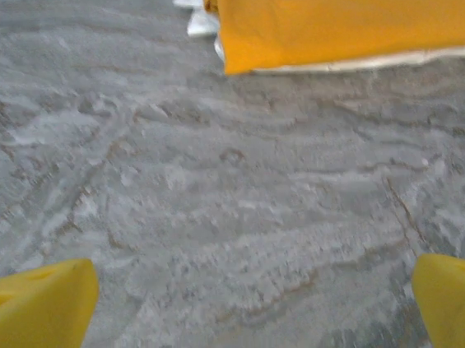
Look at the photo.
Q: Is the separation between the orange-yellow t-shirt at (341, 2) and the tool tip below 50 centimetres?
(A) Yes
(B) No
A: A
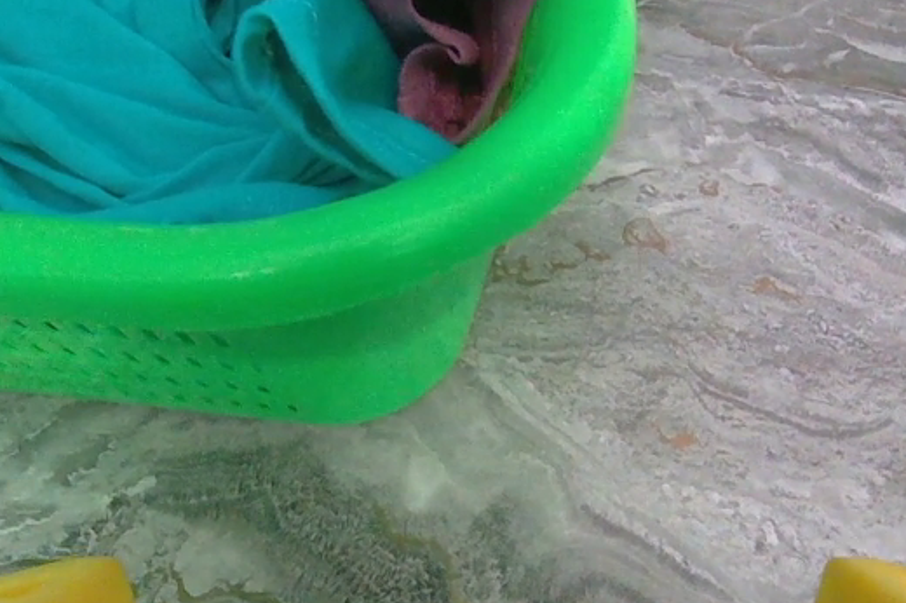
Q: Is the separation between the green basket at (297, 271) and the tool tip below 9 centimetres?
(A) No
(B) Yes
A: B
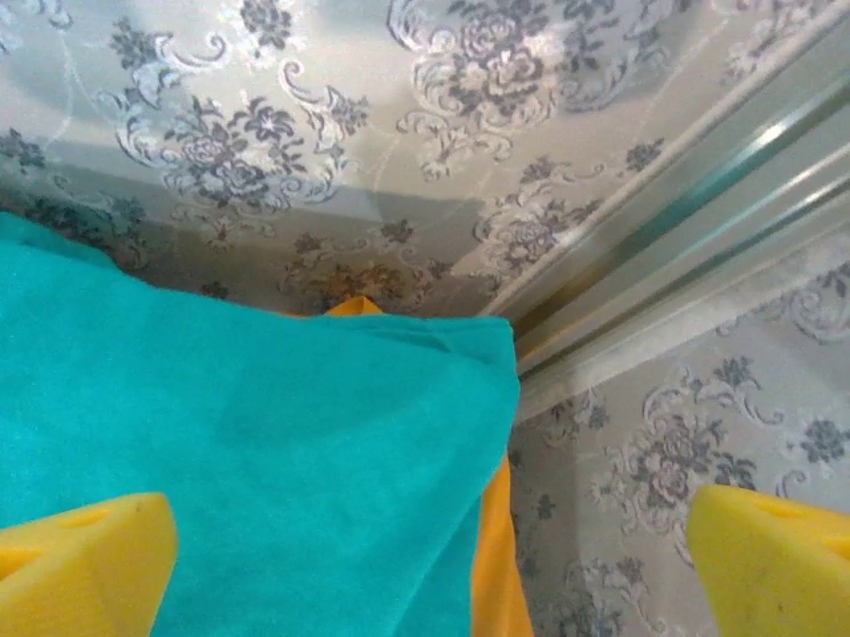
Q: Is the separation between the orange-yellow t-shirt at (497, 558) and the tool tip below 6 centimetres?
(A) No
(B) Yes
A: A
